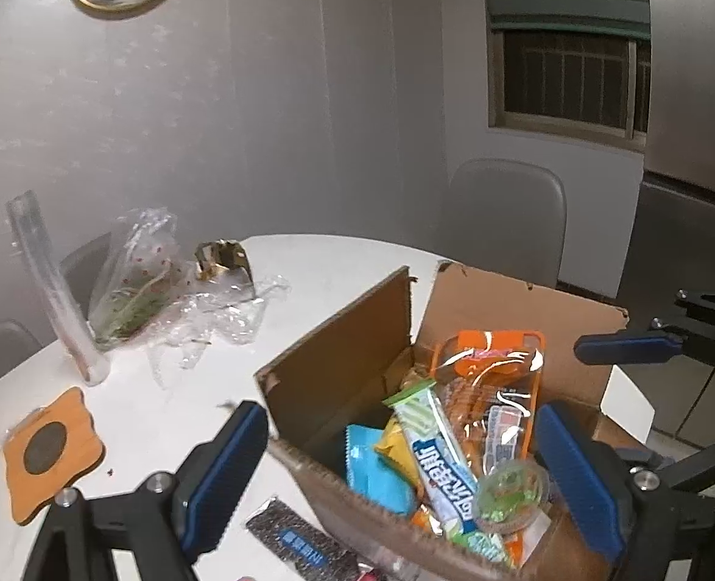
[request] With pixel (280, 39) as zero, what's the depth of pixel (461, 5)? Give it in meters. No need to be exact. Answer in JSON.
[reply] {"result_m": 0.4}
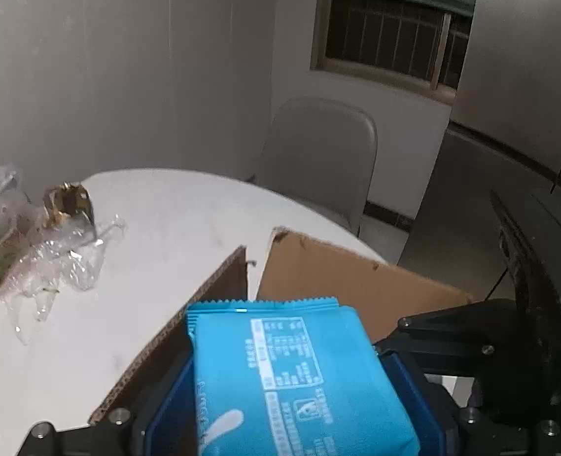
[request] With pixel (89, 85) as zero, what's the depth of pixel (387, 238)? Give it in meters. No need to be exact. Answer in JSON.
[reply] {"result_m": 1.1}
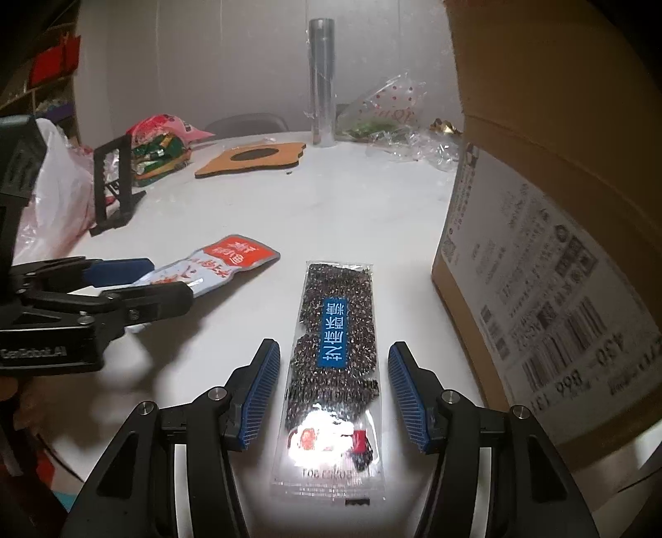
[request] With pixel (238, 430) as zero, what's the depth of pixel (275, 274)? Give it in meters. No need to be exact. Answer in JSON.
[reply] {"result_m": 0.1}
